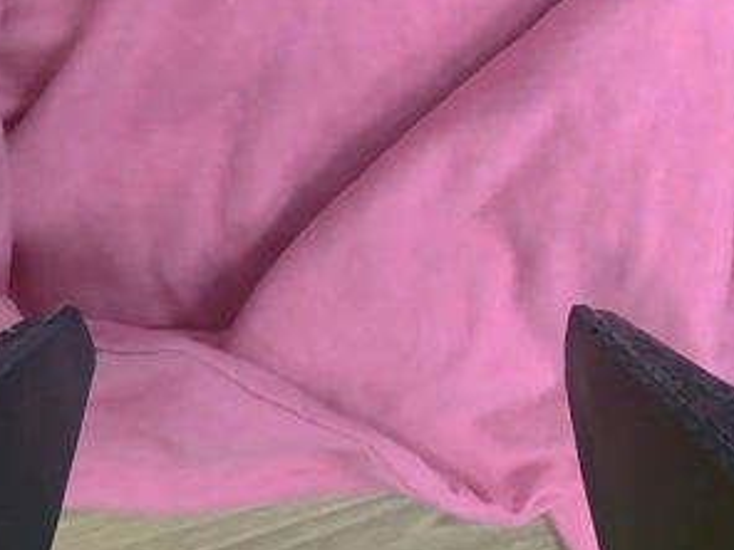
**Question:** From the camera, how far is point x=159, y=172?
**Answer:** Point x=159, y=172 has a depth from the camera of 249 mm.

**Question:** From the camera, how far is point x=407, y=387?
**Answer:** Point x=407, y=387 has a depth from the camera of 274 mm.

**Question:** From the camera, how far is point x=197, y=73?
**Answer:** Point x=197, y=73 has a depth from the camera of 245 mm.

**Question:** From the camera, how far is point x=140, y=457?
**Answer:** Point x=140, y=457 has a depth from the camera of 251 mm.

**Question:** From the camera, how far is point x=100, y=437?
**Answer:** Point x=100, y=437 has a depth from the camera of 243 mm.

